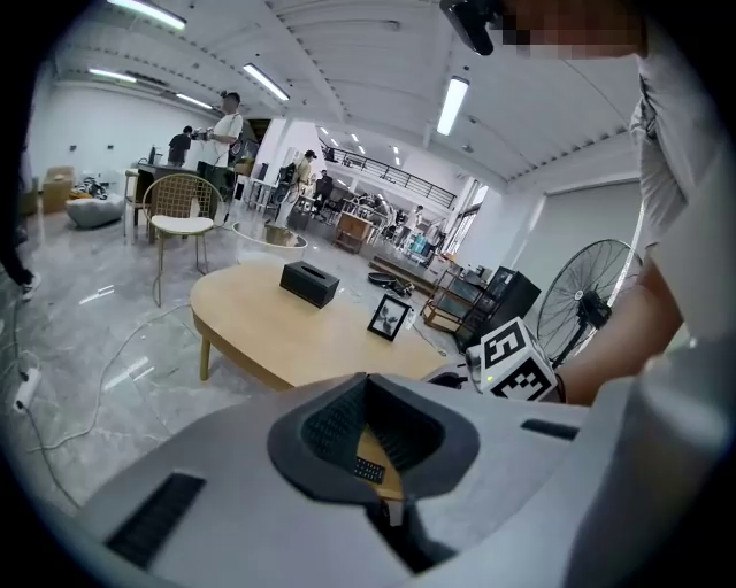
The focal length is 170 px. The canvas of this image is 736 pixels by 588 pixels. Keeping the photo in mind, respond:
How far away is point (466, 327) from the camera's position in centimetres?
193.5

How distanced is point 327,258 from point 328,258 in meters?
0.03

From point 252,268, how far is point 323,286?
371mm

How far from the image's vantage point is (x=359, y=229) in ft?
11.60

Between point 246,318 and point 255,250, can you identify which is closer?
point 246,318

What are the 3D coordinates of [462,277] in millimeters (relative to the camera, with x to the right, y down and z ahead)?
(1254, -140, 2008)

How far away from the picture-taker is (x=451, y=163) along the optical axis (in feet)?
9.25

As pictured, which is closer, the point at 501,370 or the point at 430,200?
the point at 501,370

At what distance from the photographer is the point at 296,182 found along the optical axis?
9.529ft

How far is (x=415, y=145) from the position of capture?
2876mm

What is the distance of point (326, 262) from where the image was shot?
2610 mm

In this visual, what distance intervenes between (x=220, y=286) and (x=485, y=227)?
4403 mm

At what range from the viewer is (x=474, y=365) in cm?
18.8

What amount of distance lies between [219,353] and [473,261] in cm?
417.2

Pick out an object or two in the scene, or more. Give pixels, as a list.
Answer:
- chair (185,218)

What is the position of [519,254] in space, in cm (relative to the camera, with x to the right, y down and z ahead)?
(248.8, -54.5, 219.6)

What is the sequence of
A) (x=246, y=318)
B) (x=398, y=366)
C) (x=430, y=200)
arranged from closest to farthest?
(x=246, y=318)
(x=398, y=366)
(x=430, y=200)

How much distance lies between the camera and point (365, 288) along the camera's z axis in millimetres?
2308
